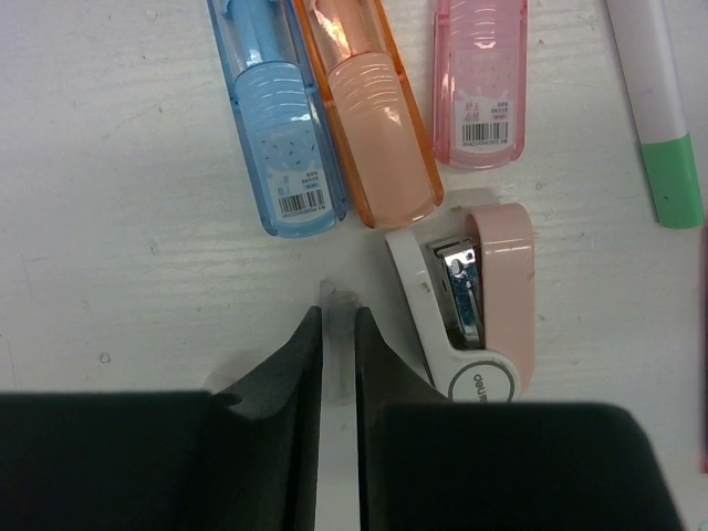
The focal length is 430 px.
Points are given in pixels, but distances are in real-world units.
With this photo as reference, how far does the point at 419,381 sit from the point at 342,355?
0.234 feet

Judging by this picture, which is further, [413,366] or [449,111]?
[413,366]

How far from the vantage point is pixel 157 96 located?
12.9cm

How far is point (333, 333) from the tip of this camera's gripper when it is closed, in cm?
0.6

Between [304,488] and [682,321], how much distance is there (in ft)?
0.489

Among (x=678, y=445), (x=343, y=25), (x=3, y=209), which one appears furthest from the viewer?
(x=678, y=445)

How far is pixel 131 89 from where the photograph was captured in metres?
0.128

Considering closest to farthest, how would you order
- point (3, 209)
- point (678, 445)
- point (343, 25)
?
1. point (343, 25)
2. point (3, 209)
3. point (678, 445)

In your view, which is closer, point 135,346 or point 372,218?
point 372,218

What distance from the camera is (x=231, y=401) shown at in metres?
0.076

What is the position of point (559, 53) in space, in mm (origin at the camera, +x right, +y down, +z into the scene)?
(60, -65, 129)

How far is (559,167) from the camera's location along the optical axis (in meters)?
0.139

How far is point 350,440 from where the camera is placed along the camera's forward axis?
0.168 m

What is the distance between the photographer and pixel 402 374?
9.2 cm

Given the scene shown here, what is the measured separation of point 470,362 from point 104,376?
130mm

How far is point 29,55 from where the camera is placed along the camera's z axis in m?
0.125

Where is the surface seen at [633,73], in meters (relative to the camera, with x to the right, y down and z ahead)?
(0.081, -0.058, 0.127)

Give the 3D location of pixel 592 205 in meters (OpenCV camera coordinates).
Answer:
(0.077, -0.021, 0.143)

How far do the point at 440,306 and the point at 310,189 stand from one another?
0.052 m

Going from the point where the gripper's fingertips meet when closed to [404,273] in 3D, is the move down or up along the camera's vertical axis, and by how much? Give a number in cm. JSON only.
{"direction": "up", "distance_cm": 2.3}

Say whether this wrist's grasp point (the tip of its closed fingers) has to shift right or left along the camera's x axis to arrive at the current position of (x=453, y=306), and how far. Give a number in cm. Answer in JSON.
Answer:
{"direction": "right", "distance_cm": 3.6}

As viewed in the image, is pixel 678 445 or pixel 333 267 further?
pixel 678 445

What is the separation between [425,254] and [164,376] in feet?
0.343

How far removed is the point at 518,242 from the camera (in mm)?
124

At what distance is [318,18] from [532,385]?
5.67 inches

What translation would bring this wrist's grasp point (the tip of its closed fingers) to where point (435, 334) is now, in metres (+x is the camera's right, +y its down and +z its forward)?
(0.030, -0.005, -0.021)

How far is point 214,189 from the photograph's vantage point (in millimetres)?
138
